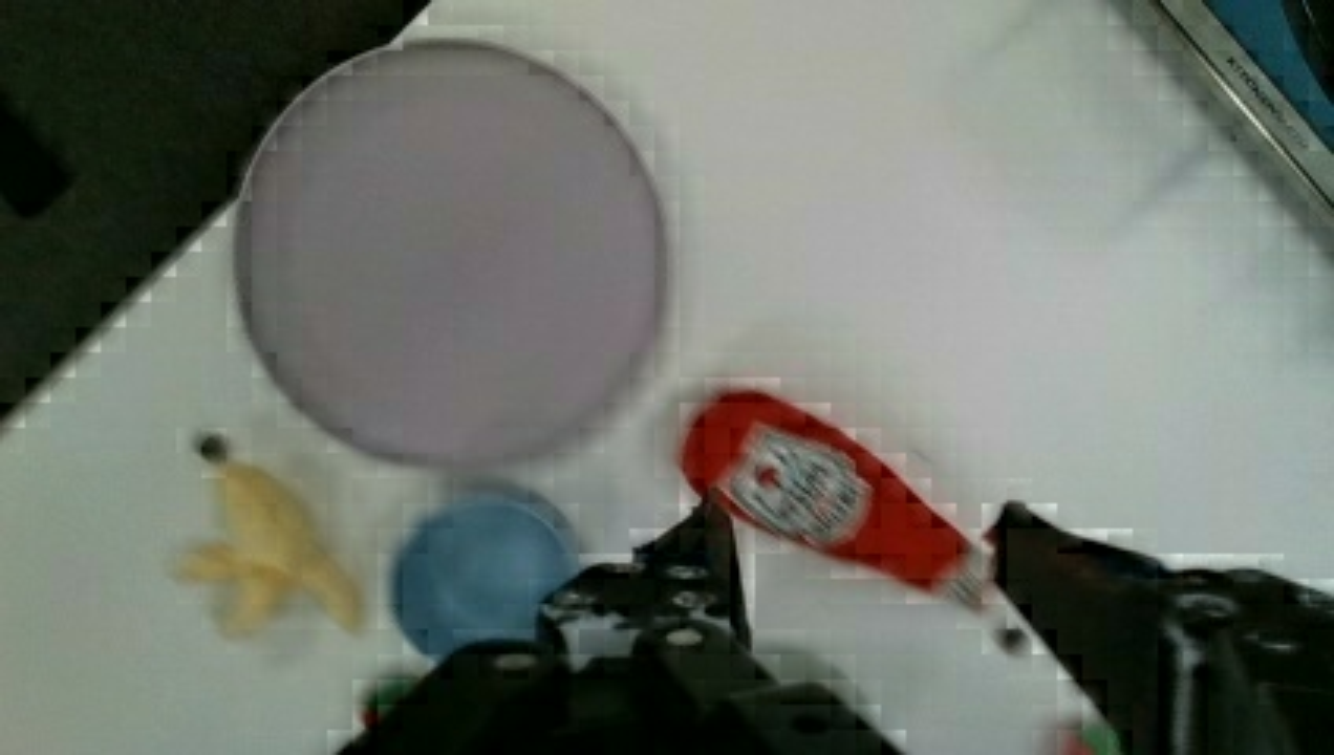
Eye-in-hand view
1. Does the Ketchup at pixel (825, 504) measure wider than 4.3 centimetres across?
Yes
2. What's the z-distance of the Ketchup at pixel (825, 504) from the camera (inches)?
22.1 inches
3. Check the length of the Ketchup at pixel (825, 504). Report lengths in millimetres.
188 millimetres
